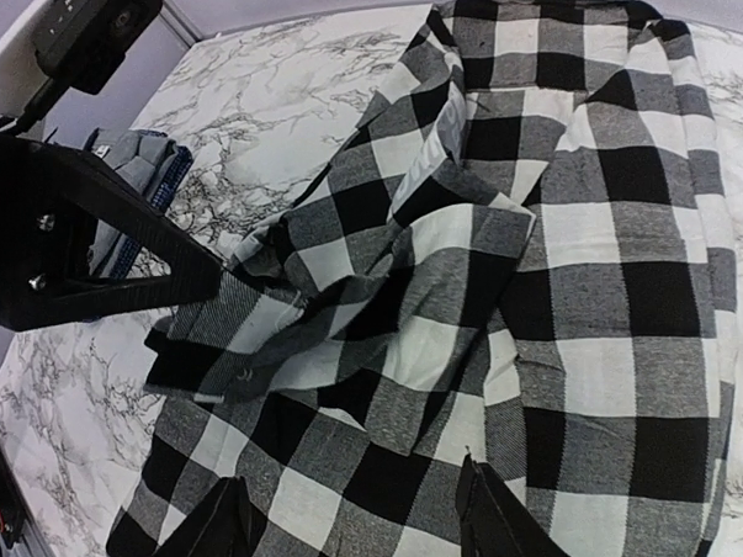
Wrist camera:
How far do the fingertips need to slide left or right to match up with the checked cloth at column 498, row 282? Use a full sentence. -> The TCP must translate sideways to align with the checked cloth at column 498, row 282, by 3.2 inches to the right.
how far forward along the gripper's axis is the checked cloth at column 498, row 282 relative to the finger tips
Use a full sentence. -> The axial distance from the jaws to the checked cloth at column 498, row 282 is 4.9 inches.
